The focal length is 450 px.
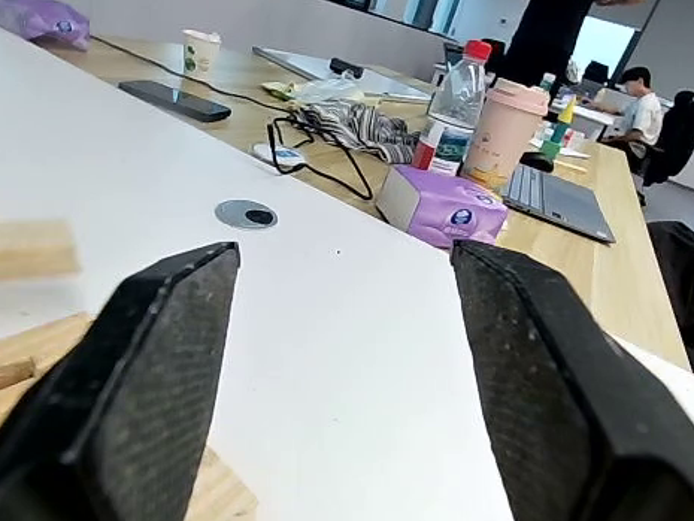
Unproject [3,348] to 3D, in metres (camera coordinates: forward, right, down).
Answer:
(0.207, -0.158, 0.040)

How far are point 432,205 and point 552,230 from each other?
0.284 meters

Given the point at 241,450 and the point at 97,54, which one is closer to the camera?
the point at 241,450

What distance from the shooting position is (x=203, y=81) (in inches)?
36.73

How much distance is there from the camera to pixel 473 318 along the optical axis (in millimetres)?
88

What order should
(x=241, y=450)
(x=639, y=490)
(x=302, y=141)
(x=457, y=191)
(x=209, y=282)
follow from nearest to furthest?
(x=639, y=490)
(x=209, y=282)
(x=241, y=450)
(x=457, y=191)
(x=302, y=141)

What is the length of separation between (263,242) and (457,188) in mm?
253

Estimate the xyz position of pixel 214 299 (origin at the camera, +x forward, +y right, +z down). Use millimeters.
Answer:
(87, -26, 7)

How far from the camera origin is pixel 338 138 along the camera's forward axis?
0.791m

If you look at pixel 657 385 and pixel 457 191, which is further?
pixel 457 191

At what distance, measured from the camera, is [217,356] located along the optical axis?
9.0 cm

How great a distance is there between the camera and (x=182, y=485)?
7.3 cm

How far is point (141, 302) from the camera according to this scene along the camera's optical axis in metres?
0.066

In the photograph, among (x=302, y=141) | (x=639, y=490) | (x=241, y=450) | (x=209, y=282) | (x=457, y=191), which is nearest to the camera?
(x=639, y=490)

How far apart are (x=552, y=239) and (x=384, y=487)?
520mm

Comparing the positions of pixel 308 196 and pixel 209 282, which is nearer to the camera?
pixel 209 282

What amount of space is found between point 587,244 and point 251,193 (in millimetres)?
490

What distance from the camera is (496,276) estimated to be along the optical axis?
0.251 feet

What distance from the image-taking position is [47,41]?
858 mm

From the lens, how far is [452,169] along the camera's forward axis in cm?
61.9

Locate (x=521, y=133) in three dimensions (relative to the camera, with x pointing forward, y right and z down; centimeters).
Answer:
(63.8, 24.6, -17.9)

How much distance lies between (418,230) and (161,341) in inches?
18.16
